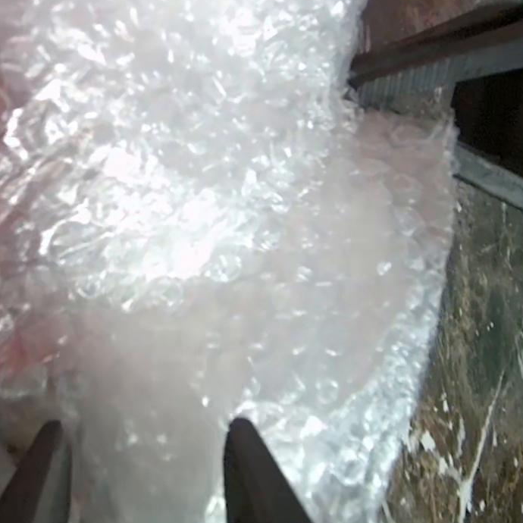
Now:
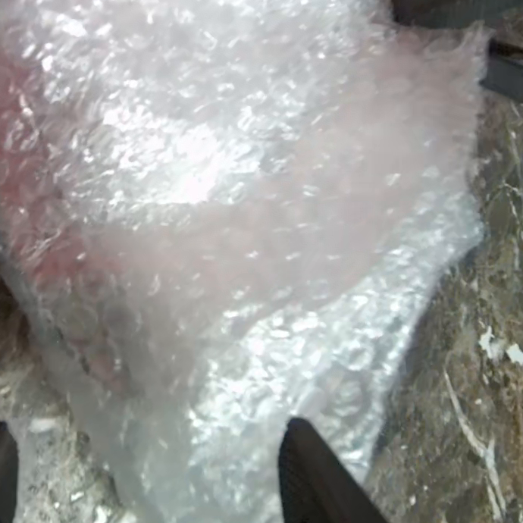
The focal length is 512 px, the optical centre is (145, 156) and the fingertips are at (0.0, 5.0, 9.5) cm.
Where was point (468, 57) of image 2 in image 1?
[439, 149]
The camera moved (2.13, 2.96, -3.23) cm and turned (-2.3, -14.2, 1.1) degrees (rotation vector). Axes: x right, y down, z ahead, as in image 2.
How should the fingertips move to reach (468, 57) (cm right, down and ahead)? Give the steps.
Same point in image 1: (439, 149)
Lens distortion: small
Corrected for the turn = (439, 149) rotated by (2.3, 14.2, -1.1) degrees = (641, 116)
Parallax in x = 641 - 468 = 173 px
Pixels from centre = 641 - 145 = 496 px
Depth = (focal length · move right - pixels from centre · move ahead) / parallax = (512 · 2.13 - 496 · (-3.23)) / 173 = (1090.56 - (-1602.08)) / 173 = 2692.64 / 173 = 15.6 cm
Right of the camera ≈ 9.9 cm
Down from the camera ≈ -2.8 cm
From the fingertips = (right, down, depth) - fingertips = (9.9, -2.8, 15.6) - (0.0, 5.0, 9.5) = (9.9, -7.8, 6.1) cm
Is that point where the fingertips would close? no
